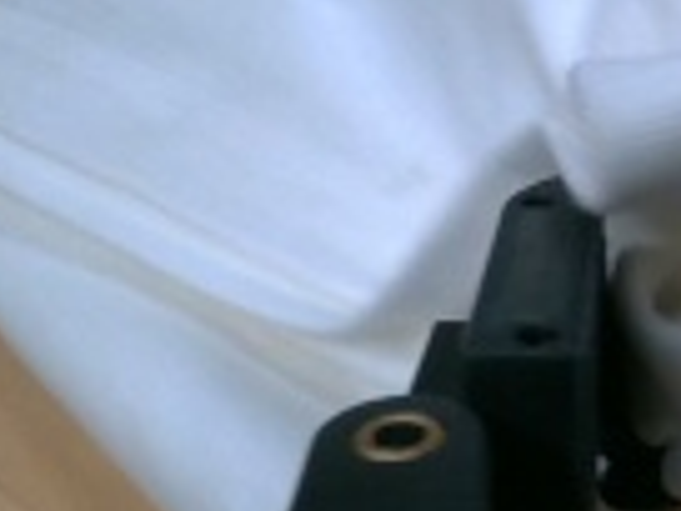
What distance separates the surface at (242, 152) from the camera?
a: 0.174 m
b: 0.371 m
c: 0.791 m
a

Distance from camera: which is greater, the surface at (568, 368) or the surface at (538, 62)?
a: the surface at (568, 368)
b: the surface at (538, 62)
b

What's the spatial distance between the surface at (538, 62) and the surface at (568, 368)?
a: 0.065 m
b: 0.035 m
a

